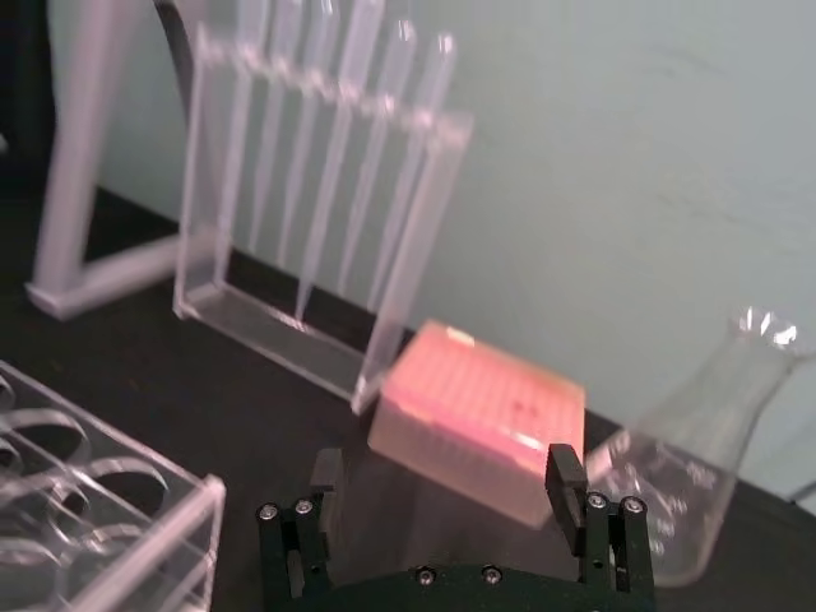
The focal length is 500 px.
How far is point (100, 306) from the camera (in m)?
0.345
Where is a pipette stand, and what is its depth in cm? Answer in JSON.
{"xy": [278, 334], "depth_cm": 36.9}
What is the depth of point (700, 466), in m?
0.253
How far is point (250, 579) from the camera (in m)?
0.220
